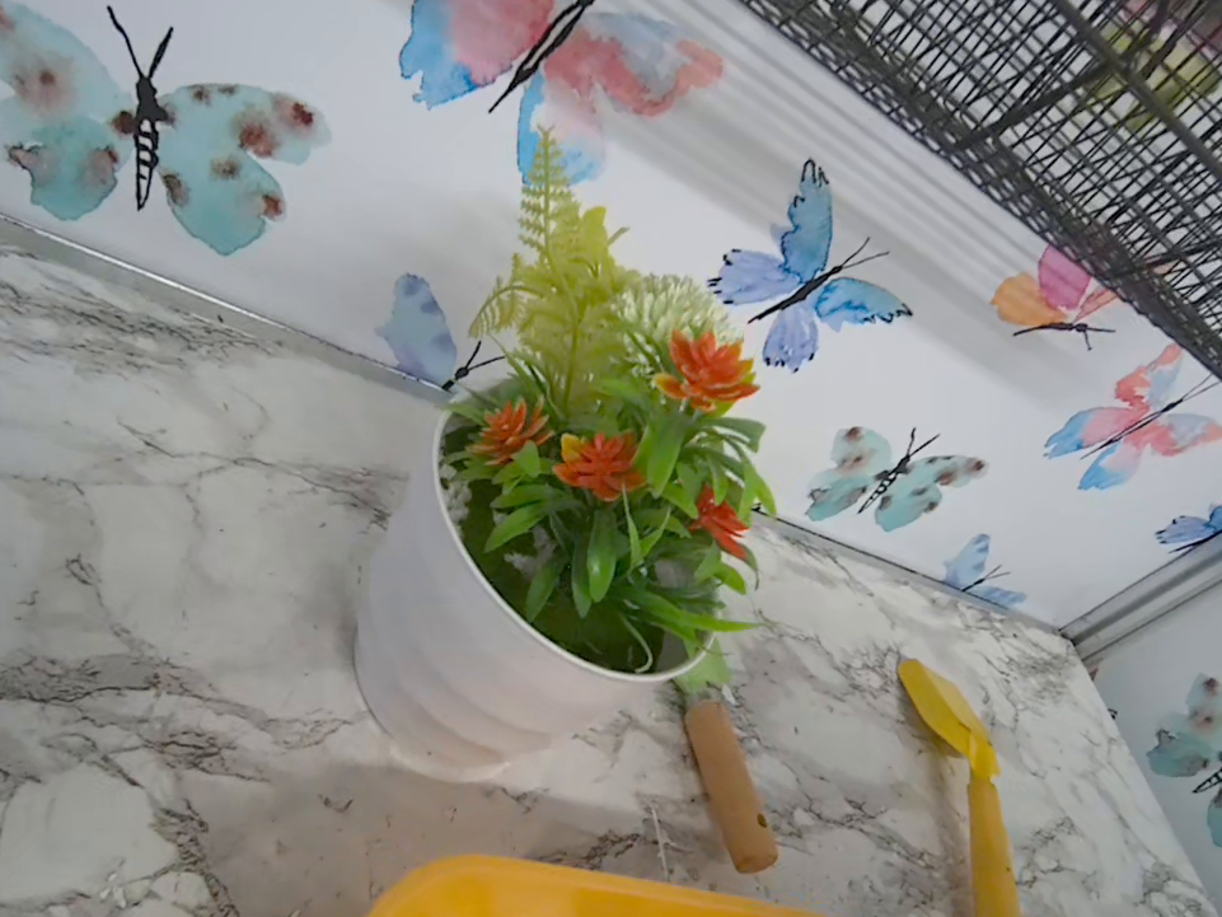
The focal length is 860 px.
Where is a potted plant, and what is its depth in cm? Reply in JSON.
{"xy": [561, 557], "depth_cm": 29.3}
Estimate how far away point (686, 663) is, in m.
0.307
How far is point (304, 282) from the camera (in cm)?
48.2
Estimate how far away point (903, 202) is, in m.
0.504
